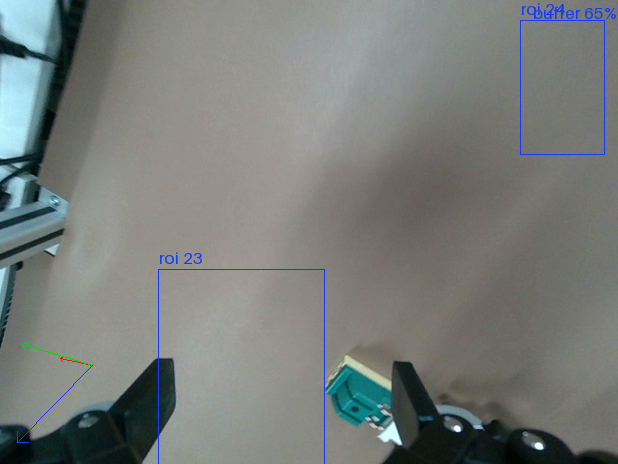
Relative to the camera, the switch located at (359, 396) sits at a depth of 0.390 m.
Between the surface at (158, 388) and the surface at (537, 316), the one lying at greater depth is the surface at (537, 316).
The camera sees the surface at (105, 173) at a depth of 0.403 m.
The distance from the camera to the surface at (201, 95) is 0.360 m.
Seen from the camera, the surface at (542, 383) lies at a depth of 0.396 m.
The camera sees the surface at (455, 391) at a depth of 0.417 m.
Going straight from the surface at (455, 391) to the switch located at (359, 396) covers 0.115 m.
